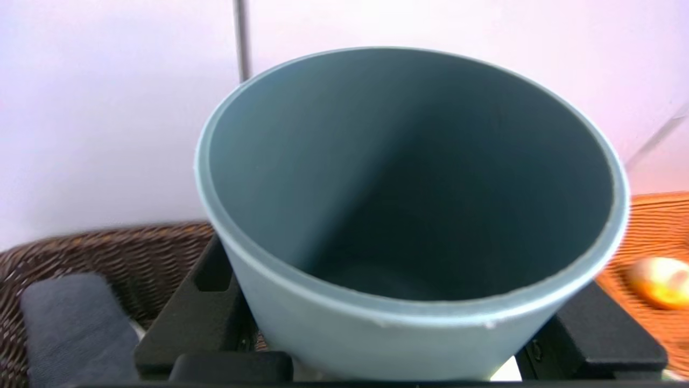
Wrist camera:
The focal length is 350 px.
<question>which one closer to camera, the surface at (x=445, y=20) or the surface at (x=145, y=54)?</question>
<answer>Of the surface at (x=445, y=20) and the surface at (x=145, y=54), the shallower in depth is the surface at (x=145, y=54).</answer>
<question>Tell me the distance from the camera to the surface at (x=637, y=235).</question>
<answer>In this image, the depth of the surface at (x=637, y=235) is roughly 0.461 metres.</answer>
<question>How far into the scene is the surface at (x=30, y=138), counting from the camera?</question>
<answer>The camera sees the surface at (x=30, y=138) at a depth of 0.215 metres.</answer>
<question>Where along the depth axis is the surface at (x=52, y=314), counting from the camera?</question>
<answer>From where the picture was taken, the surface at (x=52, y=314) is about 0.235 metres away.</answer>
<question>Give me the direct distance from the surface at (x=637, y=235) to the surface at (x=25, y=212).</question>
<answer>Between the surface at (x=637, y=235) and the surface at (x=25, y=212), the distance is 0.663 metres.</answer>
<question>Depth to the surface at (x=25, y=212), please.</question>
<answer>The range from the camera to the surface at (x=25, y=212) is 0.253 metres.</answer>
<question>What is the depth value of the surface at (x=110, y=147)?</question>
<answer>The surface at (x=110, y=147) lies at roughly 0.233 metres from the camera.</answer>
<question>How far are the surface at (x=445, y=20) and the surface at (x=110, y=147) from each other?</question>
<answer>The vector from the surface at (x=445, y=20) to the surface at (x=110, y=147) has a length of 0.240 metres.</answer>
